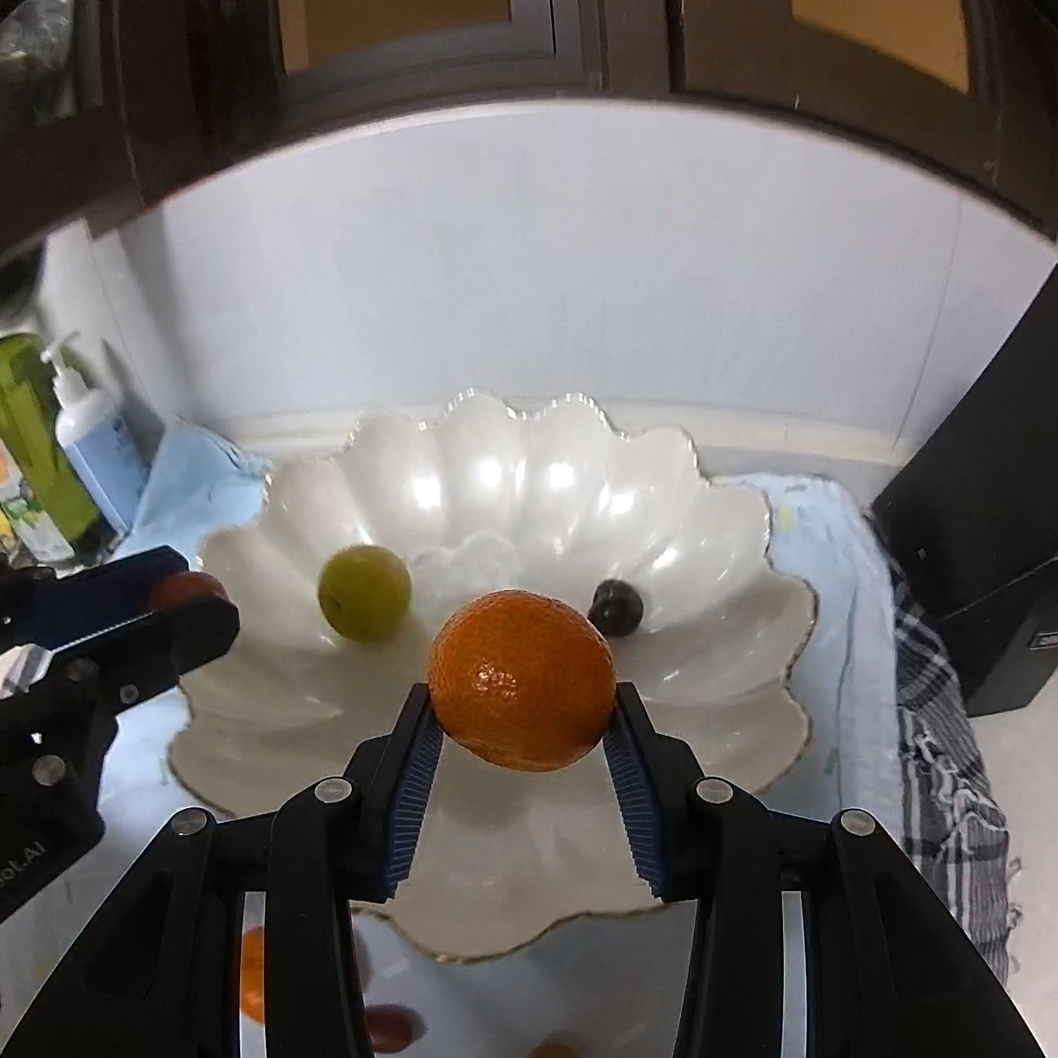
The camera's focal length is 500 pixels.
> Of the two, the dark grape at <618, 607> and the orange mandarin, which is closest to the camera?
orange mandarin
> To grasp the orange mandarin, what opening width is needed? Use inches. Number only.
1.7
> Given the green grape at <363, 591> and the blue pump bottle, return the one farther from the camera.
blue pump bottle
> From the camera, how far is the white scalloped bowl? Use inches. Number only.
8.8
